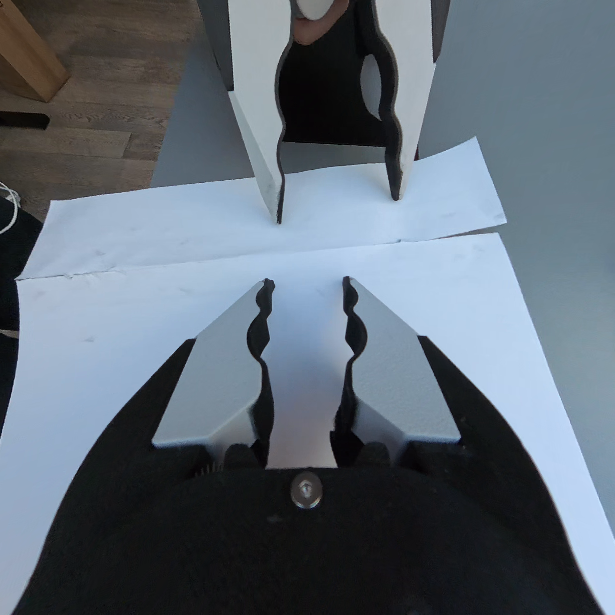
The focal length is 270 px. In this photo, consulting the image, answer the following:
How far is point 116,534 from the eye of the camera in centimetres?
4.6

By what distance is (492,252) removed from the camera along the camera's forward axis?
0.523 feet

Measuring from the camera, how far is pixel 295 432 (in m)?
0.135

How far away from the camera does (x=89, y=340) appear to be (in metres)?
0.150

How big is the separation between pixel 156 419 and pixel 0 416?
440 millimetres

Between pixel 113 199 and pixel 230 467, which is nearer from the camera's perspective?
pixel 230 467

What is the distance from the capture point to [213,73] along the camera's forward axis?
20.6cm

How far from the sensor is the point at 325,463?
0.131 metres

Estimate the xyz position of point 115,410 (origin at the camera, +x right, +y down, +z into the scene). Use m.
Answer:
(-0.099, 0.053, 0.140)

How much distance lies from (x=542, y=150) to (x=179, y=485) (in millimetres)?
267

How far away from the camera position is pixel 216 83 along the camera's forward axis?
0.203m

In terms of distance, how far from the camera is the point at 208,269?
16.1cm

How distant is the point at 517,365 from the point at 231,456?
15.3cm

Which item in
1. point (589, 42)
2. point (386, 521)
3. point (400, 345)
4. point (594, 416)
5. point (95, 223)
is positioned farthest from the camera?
point (589, 42)

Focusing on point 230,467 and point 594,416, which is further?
point 594,416

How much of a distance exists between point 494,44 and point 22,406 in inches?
15.85

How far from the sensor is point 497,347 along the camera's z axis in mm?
144

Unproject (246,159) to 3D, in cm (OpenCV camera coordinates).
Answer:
(-4.1, -10.2, 18.3)

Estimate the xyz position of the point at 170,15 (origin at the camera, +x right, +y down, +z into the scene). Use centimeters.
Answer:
(-80.8, -173.2, 156.9)

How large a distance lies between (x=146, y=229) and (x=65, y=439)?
122 millimetres

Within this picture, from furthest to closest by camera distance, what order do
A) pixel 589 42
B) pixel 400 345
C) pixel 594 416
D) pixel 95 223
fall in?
pixel 589 42
pixel 95 223
pixel 594 416
pixel 400 345

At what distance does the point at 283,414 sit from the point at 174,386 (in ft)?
0.242

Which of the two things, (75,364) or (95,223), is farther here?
(95,223)
